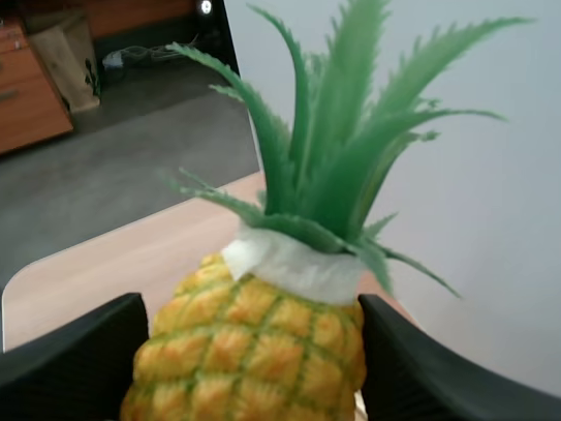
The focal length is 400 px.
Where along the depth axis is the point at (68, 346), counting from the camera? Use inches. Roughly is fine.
3 in
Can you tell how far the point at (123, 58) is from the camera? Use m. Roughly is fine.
2.63 m
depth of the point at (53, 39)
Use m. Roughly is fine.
1.99 m
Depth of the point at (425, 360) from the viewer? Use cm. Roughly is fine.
8 cm
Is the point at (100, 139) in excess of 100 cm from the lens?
yep
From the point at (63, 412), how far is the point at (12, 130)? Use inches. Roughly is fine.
90 in
